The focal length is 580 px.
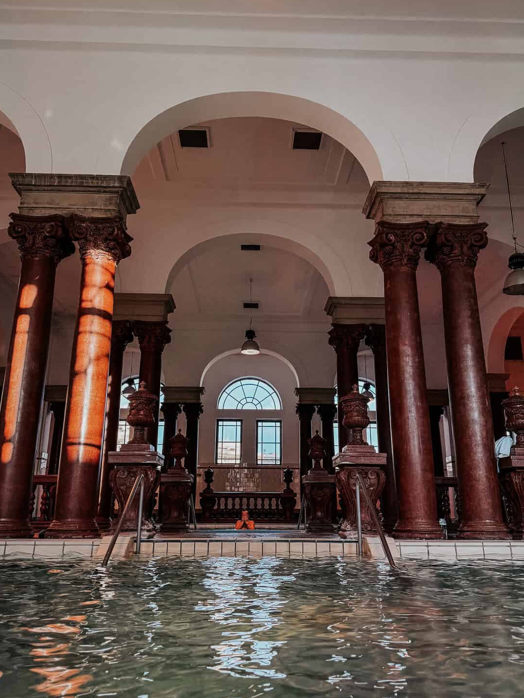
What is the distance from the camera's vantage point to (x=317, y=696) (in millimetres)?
1579

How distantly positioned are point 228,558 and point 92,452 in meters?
1.97

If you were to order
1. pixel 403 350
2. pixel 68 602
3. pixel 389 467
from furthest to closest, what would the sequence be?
pixel 389 467 > pixel 403 350 > pixel 68 602

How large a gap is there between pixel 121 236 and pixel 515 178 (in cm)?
770

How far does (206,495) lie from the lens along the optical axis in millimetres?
15943

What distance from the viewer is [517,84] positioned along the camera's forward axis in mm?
7696

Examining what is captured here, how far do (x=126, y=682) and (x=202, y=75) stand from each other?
7540 millimetres

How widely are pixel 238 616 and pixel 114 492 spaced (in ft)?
14.3

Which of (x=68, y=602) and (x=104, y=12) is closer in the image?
(x=68, y=602)

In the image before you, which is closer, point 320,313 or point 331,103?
point 331,103

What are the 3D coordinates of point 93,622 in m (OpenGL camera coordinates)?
(-0.73, -1.19, -2.51)

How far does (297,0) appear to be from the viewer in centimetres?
731

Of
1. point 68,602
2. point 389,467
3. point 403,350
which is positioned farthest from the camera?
point 389,467

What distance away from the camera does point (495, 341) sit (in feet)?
49.7

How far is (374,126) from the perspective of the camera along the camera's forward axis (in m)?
7.58

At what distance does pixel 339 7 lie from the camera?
744 cm

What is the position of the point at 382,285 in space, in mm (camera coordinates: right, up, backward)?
(2298, 1220, -11082)

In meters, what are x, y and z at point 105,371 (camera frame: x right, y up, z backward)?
(-1.84, -0.27, -6.83)

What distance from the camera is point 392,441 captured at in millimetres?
6899

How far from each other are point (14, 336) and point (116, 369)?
160 inches

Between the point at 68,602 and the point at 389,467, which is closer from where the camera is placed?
the point at 68,602

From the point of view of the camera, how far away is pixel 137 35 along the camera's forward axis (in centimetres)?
763

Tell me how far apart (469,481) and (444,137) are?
4.38m
